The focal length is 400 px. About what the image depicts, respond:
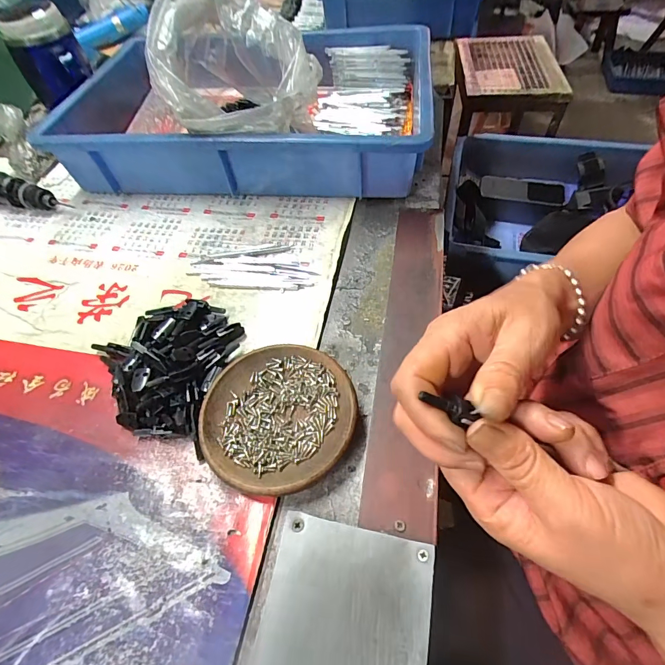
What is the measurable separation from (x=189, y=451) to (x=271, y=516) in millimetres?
80

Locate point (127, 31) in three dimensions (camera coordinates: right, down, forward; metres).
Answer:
(-0.379, -0.555, 0.732)

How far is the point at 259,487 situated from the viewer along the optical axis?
0.862 ft

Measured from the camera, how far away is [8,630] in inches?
9.49

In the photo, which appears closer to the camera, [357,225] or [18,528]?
[18,528]

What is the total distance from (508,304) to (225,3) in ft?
1.407

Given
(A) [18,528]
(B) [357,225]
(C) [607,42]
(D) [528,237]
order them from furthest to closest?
(C) [607,42], (D) [528,237], (B) [357,225], (A) [18,528]

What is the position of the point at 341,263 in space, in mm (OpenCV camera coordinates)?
(9, -69, 393)

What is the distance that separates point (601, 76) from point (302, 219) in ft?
6.796

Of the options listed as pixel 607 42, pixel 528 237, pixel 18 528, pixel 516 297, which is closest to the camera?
pixel 516 297

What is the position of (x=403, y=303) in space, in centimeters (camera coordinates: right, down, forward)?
(6.6, -2.7, 36.7)

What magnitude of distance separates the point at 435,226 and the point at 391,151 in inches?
3.43

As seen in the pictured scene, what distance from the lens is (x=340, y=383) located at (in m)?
0.305

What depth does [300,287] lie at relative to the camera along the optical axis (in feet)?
1.252

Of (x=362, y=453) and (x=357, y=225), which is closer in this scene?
(x=362, y=453)

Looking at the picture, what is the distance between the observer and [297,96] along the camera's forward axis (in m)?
0.396

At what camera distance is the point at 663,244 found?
23.1 centimetres

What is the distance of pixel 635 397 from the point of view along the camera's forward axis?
26.2cm

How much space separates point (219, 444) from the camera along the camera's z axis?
0.945 feet

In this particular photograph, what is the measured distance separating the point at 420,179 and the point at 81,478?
0.441 metres

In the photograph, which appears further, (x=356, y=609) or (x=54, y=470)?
(x=54, y=470)

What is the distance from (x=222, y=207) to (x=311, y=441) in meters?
0.309

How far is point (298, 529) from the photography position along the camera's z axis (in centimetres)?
25.6
